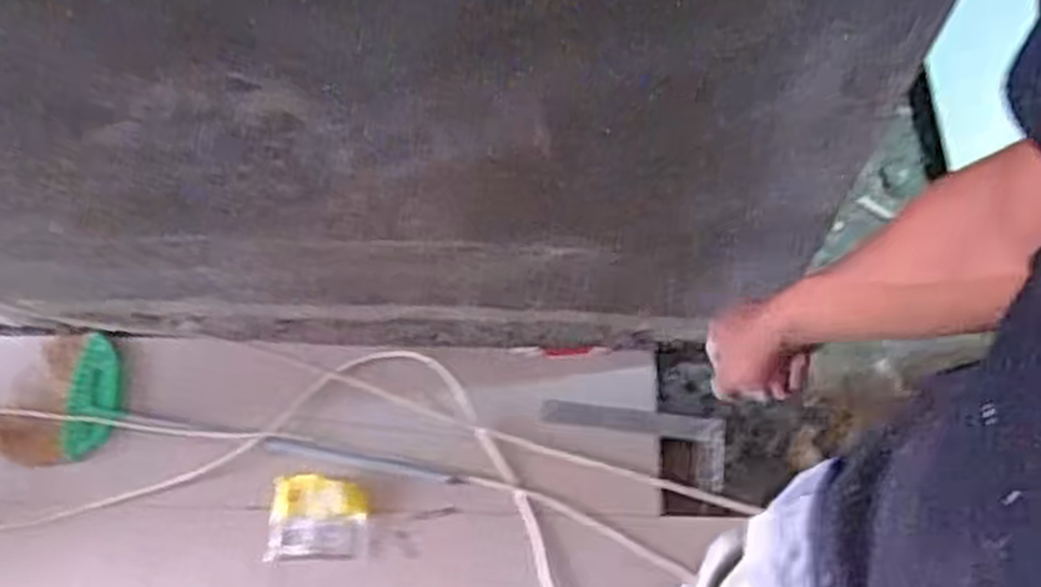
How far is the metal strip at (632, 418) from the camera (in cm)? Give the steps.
Edges: (540, 409), (722, 432)
Real size ≈ 31.6 cm
Size in pixels = √((722 − 540)² + (432 − 409)²) = 183 px
Focal length ≈ 930 px
Distance from the camera = focal length × real size / size in pixels = 930 × 31.6 / 183 = 160.6 cm
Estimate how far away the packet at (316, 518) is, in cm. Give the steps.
Edges: (269, 517), (369, 517)
Real size ≈ 16.3 cm
Size in pixels = 369 − 269 = 100 px
Distance from the camera = focal length × real size / size in pixels = 930 × 16.3 / 100 = 151.6 cm
